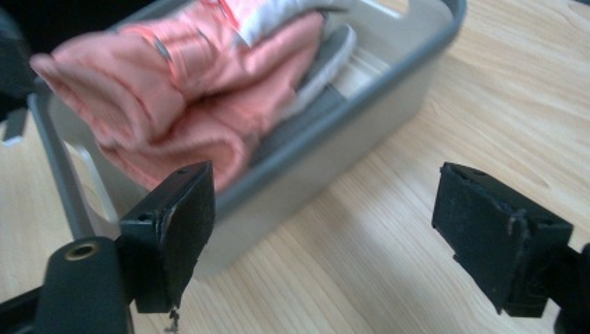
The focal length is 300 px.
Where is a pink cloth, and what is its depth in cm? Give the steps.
Pixel: (178, 105)
Opposite edges: (57, 93), (293, 98)
Size in pixels = sqrt((293 - 57)**2 + (98 - 93)**2) = 236 px
True size ~ 13.3 cm
Distance from the camera = focal length * true size / size in pixels = 300 * 13.3 / 236 = 16.9 cm
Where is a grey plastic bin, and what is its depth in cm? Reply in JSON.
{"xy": [380, 86], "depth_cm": 16.7}
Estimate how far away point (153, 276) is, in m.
0.07
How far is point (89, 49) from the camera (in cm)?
13.8
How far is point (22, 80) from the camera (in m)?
0.08
